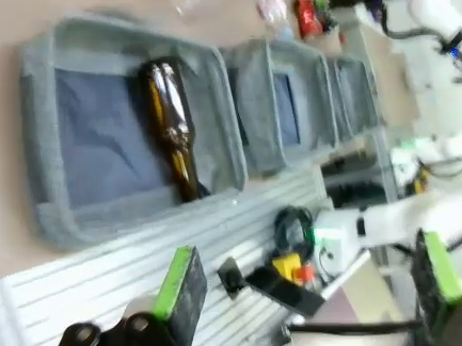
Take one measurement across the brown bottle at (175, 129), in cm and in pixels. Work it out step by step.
Real span ≈ 4.8 cm
Edge pixels: (157, 134), (192, 125)
Apparent span = √((192 − 157)² + (134 − 125)²) = 36 px
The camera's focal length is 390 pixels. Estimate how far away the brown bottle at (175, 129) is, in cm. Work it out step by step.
Depth = focal length × real span ÷ apparent span = 390 × 4.8 ÷ 36 = 52.0 cm
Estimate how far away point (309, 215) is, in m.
1.070
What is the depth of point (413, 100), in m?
2.516
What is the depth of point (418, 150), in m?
2.092
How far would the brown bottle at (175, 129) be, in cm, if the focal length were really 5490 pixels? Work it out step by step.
Depth = focal length × real span ÷ apparent span = 5490 × 4.8 ÷ 36 = 732.0 cm
